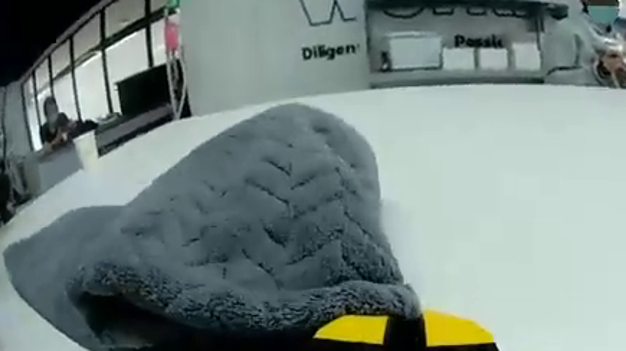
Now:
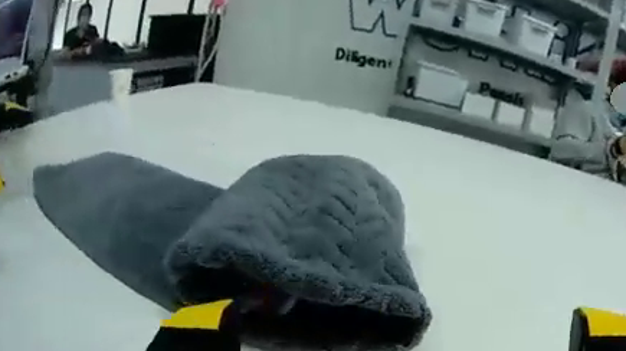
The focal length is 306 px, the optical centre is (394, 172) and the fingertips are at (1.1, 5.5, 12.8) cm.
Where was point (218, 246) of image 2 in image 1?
[97, 263]
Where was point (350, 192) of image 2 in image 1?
[283, 145]
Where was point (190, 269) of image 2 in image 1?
[88, 302]
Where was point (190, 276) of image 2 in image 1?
[92, 312]
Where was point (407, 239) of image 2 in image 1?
[383, 193]
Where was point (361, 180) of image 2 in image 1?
[301, 124]
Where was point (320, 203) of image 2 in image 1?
[246, 173]
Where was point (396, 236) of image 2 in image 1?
[360, 195]
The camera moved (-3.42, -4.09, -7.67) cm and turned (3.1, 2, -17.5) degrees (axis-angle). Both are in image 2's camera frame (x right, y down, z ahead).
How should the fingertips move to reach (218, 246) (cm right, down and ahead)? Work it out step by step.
Match in image 1: (97, 263)
Lens distortion: too large to triangulate
Depth by eye ≈ 14.6 cm
Right of the camera ≈ -9.8 cm
Down from the camera ≈ 4.1 cm
From the fingertips = (right, down, depth) − fingertips = (-9.8, 4.1, 14.6) − (1.1, 5.5, 12.8) = (-10.9, -1.4, 1.8) cm
Between the fingers? no
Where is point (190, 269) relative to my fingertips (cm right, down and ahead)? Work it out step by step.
Match in image 1: (88, 302)
Lens distortion: too large to triangulate
Depth by eye ≈ 14.4 cm
Right of the camera ≈ -12.0 cm
Down from the camera ≈ 5.8 cm
From the fingertips = (right, down, depth) − fingertips = (-12.0, 5.8, 14.4) − (1.1, 5.5, 12.8) = (-13.1, 0.3, 1.6) cm
Between the fingers? no
